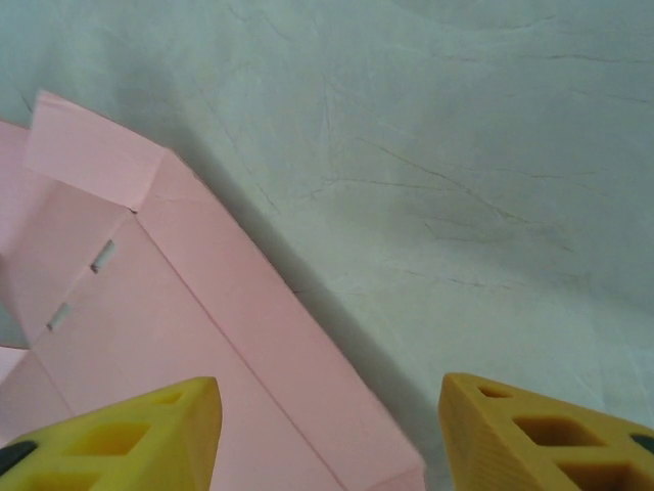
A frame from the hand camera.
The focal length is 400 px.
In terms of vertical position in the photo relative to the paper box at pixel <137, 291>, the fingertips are further down.
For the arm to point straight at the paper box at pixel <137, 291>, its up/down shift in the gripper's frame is 2.5 centimeters down.
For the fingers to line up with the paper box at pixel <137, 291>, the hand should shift 8.5 centimeters left.
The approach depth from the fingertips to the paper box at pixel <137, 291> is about 8.4 centimeters.
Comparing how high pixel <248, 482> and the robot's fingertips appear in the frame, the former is lower.
